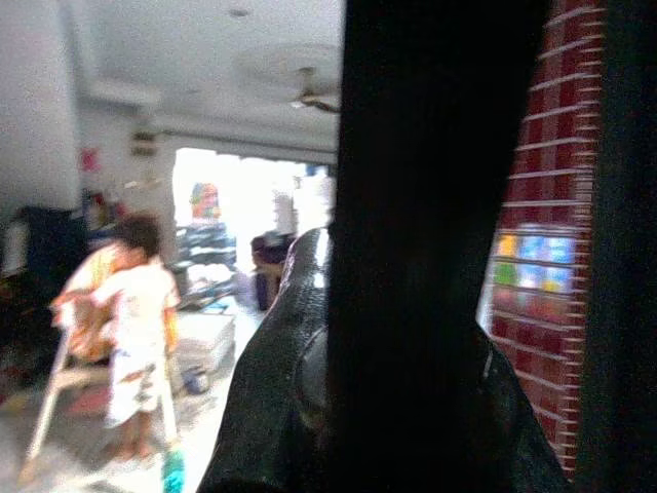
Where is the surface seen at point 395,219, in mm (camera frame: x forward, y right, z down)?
(76, 12, -5)

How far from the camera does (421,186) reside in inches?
2.93

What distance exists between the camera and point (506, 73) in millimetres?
71

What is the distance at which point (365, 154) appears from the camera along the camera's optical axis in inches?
2.93

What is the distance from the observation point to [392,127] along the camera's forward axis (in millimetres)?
73

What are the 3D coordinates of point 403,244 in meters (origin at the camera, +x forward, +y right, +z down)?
(0.076, 0.013, 0.000)

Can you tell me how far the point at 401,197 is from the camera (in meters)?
0.075

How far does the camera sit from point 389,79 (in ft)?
0.233

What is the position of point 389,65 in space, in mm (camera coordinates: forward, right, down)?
(71, 10, -31)

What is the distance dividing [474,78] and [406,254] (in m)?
0.032

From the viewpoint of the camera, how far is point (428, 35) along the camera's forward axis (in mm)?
69

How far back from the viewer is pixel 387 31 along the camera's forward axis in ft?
0.228

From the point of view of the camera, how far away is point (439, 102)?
7.1cm
